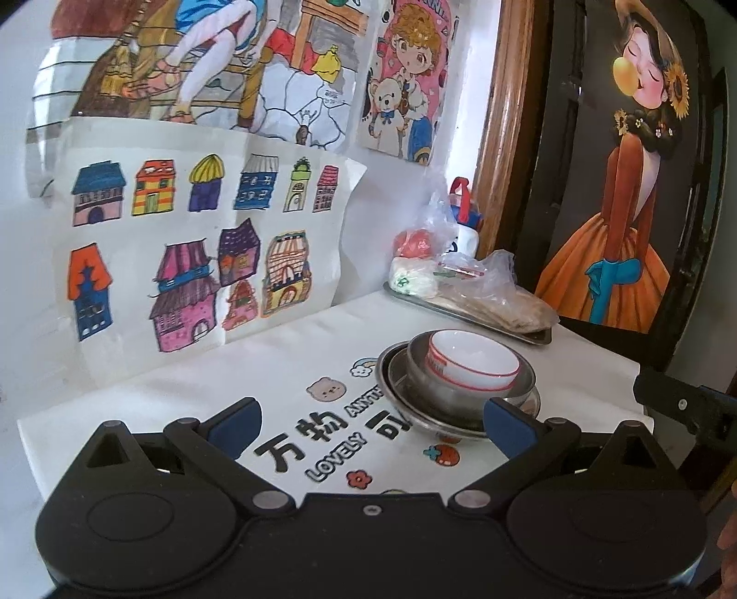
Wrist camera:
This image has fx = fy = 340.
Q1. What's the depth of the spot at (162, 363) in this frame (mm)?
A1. 299

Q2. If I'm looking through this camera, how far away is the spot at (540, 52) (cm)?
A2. 60.4

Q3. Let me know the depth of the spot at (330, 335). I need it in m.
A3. 0.435

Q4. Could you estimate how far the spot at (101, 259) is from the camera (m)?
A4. 0.215

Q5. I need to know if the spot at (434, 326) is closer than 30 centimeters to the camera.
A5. nope

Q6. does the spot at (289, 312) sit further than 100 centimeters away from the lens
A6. nope

